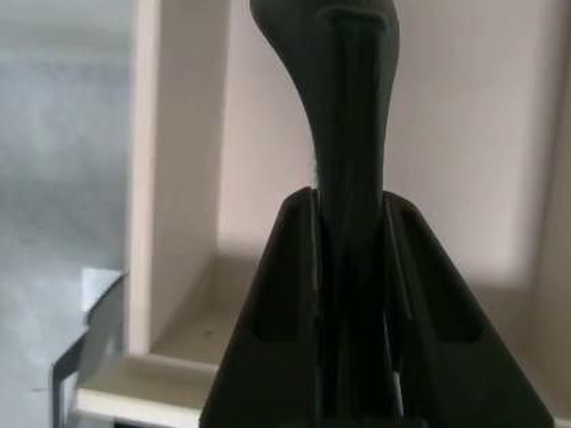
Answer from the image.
The distance from the camera to point column 136, row 358 is 36 centimetres.
Relative to the camera, point column 530, row 295 sits at a depth of 42 centimetres.
The camera sees point column 8, row 288 at a depth of 103 centimetres.
Looking through the camera, point column 8, row 192 is about 101 centimetres away.
The 3D distance between point column 8, row 288 and point column 530, row 295 comes to 105 centimetres.
Point column 551, row 235 sits 39 centimetres from the camera.
Point column 13, row 48 lies at roughly 76 centimetres from the camera.
The distance between the lens and point column 203, row 168 is 43 centimetres.
